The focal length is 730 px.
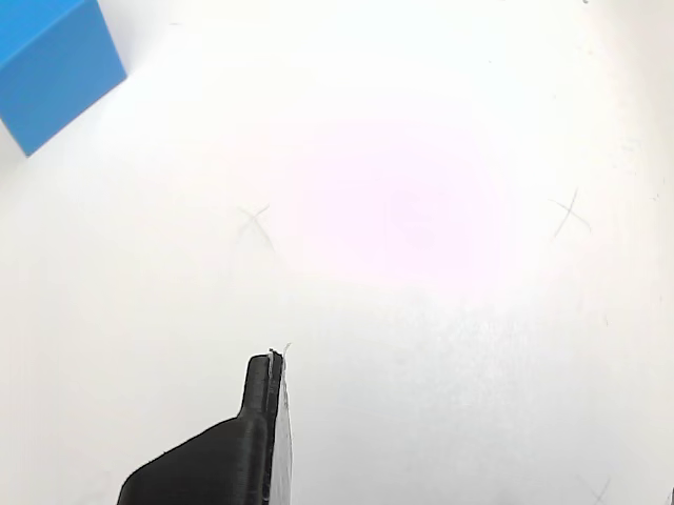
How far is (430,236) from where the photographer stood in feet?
0.787

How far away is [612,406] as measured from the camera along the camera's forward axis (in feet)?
0.716

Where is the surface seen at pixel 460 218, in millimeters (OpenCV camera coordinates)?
(35, -12, 243)

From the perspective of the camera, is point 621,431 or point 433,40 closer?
point 621,431

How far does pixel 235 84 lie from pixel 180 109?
0.075ft

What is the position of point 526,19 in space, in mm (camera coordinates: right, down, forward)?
(70, -98, 280)

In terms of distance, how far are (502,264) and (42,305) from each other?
0.156 meters

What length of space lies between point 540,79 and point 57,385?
0.210m

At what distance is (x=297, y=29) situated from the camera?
27.3 centimetres

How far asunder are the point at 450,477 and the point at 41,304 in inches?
5.75

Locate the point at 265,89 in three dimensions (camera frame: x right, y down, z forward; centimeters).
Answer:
(-3.3, -6.1, 26.1)

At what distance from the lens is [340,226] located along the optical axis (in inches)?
9.46

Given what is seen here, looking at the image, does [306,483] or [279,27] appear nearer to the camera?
[306,483]

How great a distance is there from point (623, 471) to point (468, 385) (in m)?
0.061

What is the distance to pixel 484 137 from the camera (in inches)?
10.08

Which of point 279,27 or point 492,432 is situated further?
point 279,27

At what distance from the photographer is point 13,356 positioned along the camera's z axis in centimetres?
21.9

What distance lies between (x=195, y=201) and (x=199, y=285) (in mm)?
31

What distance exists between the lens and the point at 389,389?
22.0cm

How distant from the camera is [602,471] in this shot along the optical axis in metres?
0.210

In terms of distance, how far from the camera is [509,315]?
230 millimetres
